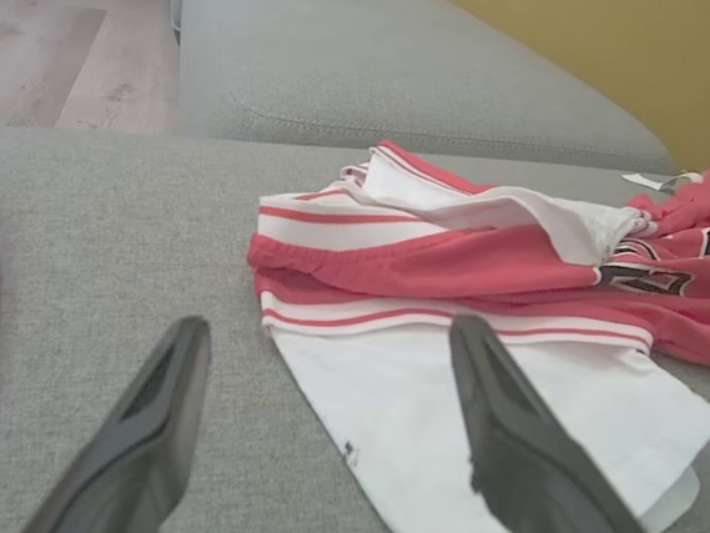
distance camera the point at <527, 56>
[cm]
91.6 centimetres
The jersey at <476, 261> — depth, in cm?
24.7 centimetres
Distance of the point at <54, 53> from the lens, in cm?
162.0 centimetres
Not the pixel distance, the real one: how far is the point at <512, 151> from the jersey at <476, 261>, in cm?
43.0 centimetres
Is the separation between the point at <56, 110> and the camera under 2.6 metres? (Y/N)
Y
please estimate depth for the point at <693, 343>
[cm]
25.4 centimetres
